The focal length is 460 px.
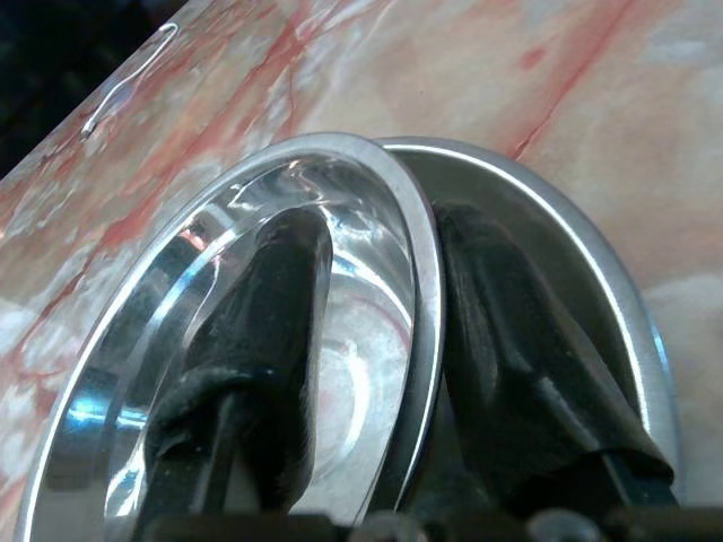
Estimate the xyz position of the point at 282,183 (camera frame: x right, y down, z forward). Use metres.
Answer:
(-0.024, -0.026, 0.147)

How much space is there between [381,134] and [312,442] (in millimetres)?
186

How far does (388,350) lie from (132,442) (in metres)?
0.096

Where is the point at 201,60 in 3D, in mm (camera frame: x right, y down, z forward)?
(-170, -221, 498)

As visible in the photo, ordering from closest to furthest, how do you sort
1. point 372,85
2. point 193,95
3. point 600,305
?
point 600,305 → point 372,85 → point 193,95

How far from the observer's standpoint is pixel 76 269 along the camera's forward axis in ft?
1.135

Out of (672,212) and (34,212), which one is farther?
(34,212)

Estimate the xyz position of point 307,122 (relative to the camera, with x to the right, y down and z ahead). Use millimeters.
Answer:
(-30, -85, 276)

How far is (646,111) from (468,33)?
0.379 ft

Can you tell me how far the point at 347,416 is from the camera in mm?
139

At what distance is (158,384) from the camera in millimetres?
169

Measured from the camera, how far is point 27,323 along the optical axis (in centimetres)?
33.4

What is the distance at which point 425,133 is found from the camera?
0.695ft

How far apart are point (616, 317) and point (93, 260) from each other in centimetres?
34.9

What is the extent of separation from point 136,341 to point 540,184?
0.152m

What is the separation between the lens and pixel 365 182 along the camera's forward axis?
12.0 centimetres

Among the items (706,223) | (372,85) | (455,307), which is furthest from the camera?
(372,85)

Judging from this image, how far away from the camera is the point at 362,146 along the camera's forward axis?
0.117 metres

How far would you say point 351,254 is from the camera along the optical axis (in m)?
0.147

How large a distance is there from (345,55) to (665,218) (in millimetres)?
235

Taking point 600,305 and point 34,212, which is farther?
point 34,212

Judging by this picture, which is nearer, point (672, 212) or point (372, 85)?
point (672, 212)

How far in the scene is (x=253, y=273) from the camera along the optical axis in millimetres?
71
